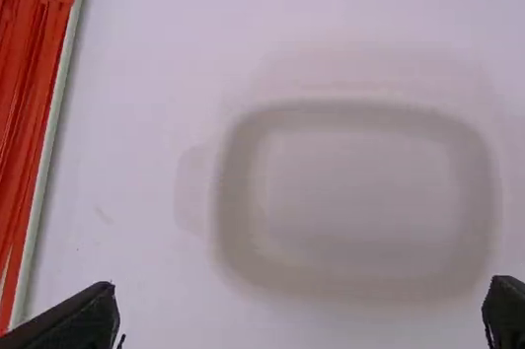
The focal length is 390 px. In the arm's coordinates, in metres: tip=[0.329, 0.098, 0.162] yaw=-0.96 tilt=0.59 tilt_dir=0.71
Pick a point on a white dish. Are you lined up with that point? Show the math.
White dish: at (354, 204)
Going straight down, the gripper lands at: (323, 240)
Offset right in the image ≈ 0.024 m
Offset up in the image ≈ 0.026 m
Image right, in the arm's axes = (cos(yaw), sin(yaw)) = (cos(-0.96), sin(-0.96)) = (0.574, -0.819)
Image up, in the arm's axes = (-sin(yaw), cos(yaw)) = (0.819, 0.574)
Move = offset right · image right + offset up · image up = 0.024 · (0.574, -0.819) + 0.026 · (0.819, 0.574) = (0.035, -0.005) m
Target = tip + move = (0.329, 0.098) + (0.035, -0.005) = (0.364, 0.093) m
Length of the move = √(0.035² + (-0.005)²) = 0.035 m
Lined up (within 0.02 m)? 0.035 ≥ 0.02, so no
